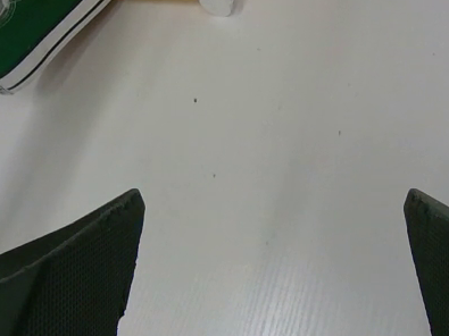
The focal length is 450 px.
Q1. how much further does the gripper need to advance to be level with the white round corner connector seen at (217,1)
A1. 332mm

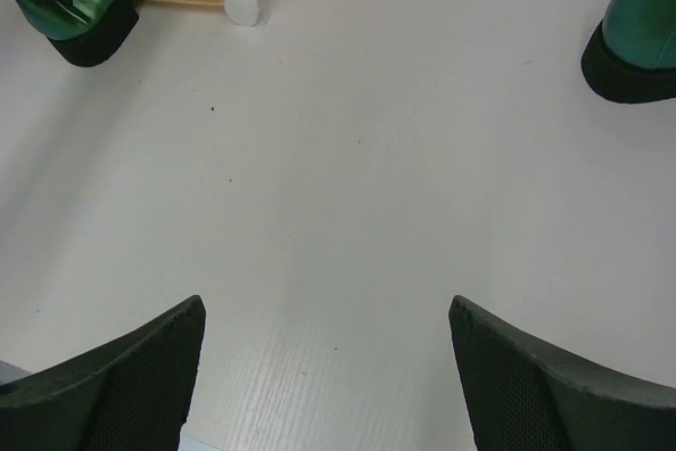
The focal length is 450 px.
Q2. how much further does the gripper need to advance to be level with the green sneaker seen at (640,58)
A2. 226mm

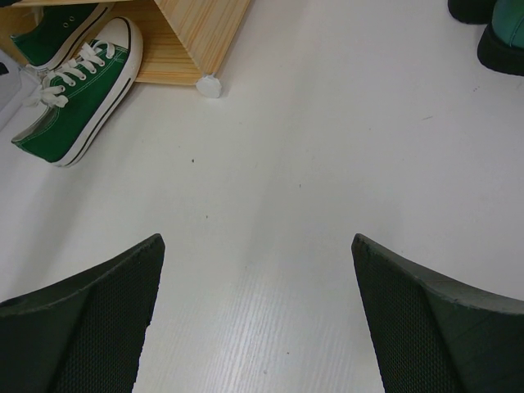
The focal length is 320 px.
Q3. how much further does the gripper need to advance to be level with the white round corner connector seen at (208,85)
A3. 330mm

